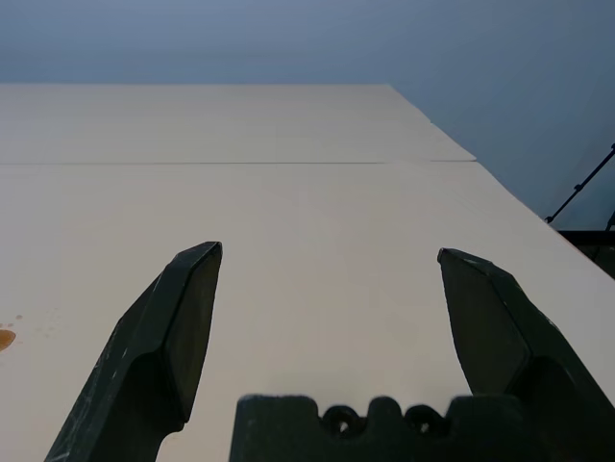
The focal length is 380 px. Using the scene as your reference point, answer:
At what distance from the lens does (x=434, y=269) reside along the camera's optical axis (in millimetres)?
290

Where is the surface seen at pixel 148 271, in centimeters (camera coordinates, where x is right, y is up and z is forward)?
(-12.0, -3.2, 29.4)

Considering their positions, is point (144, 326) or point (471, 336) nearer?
point (144, 326)

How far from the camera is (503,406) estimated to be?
2.42 inches

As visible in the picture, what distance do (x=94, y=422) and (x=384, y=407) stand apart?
0.147ft

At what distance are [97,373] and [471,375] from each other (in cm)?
8.7

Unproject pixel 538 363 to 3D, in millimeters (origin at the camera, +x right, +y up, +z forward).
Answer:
(47, -27, 75)

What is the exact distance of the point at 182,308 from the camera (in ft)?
0.268

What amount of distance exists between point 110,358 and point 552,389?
8.4 cm

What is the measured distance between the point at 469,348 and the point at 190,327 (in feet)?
0.238

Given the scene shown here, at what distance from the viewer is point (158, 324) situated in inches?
2.91

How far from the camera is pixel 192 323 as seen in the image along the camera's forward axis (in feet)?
0.290

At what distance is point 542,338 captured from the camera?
0.078 metres

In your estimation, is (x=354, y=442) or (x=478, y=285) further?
(x=478, y=285)

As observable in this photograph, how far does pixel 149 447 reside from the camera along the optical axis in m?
0.071

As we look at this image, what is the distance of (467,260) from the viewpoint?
0.107 meters

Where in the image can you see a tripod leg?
[581,186]
